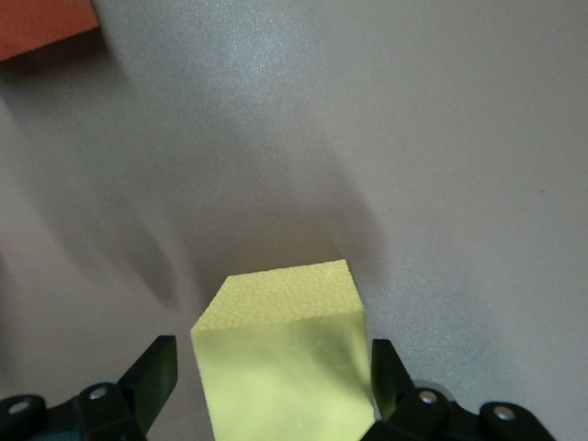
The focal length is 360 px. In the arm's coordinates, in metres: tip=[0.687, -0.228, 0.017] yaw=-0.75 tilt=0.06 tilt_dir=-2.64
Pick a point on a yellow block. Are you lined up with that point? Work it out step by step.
Yellow block: at (280, 340)
Where the gripper would land: (274, 359)
Gap right in the picture: about 0.006 m
Gap up in the picture: about 0.030 m
Picture right, in the arm's axes = (cos(yaw), sin(yaw)) = (cos(-0.75), sin(-0.75)) = (0.732, -0.682)
Picture up, in the arm's axes = (-sin(yaw), cos(yaw)) = (0.682, 0.732)
Move = gap right * picture right + gap up * picture up = 0.006 * (0.732, -0.682) + 0.030 * (0.682, 0.732) = (0.025, 0.018) m
Target = tip + move = (0.687, -0.228) + (0.025, 0.018) = (0.712, -0.210) m
Length of the move = sqrt(0.025^2 + 0.018^2) = 0.031 m
Lined up (within 0.02 m)? 0.031 >= 0.02, so no
